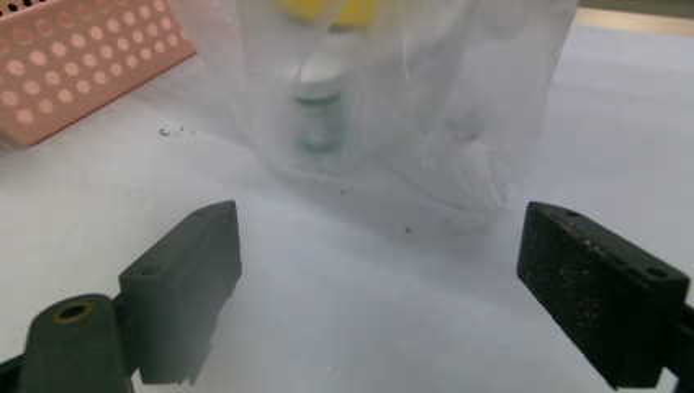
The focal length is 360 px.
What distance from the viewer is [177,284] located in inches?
2.64

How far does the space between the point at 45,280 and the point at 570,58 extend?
399 mm

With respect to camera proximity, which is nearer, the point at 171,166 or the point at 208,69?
the point at 171,166

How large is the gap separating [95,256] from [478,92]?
0.253 m

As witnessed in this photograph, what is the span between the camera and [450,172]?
0.686ft

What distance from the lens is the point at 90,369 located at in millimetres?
50

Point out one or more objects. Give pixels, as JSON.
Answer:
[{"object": "small bottle", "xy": [318, 110]}]

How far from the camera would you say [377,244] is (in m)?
0.186

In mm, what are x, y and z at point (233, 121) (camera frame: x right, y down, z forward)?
(-85, -56, 267)

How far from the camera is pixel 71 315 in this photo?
6.2 cm

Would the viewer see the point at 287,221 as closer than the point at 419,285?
No

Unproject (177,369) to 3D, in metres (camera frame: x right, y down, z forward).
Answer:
(-0.033, 0.034, 0.069)

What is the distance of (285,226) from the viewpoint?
0.199 m

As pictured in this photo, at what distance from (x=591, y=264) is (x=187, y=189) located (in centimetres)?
21.5

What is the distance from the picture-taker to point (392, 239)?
7.36 inches

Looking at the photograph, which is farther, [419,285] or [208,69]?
[208,69]

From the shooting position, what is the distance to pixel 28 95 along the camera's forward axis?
25.3cm

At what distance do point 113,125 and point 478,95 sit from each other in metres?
0.276
